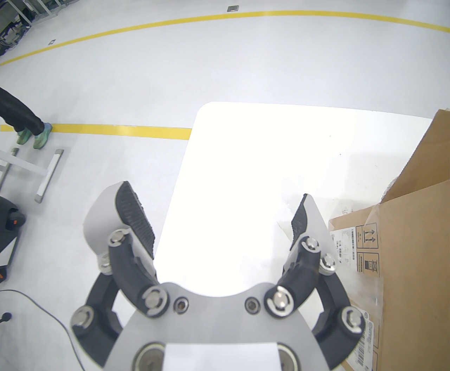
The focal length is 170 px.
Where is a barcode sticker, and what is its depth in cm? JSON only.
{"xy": [342, 237], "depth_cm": 28.5}
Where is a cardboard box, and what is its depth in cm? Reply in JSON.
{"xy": [400, 240], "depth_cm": 15.1}
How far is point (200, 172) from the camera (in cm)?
44.1
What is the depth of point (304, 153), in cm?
41.1
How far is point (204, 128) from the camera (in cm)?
48.5
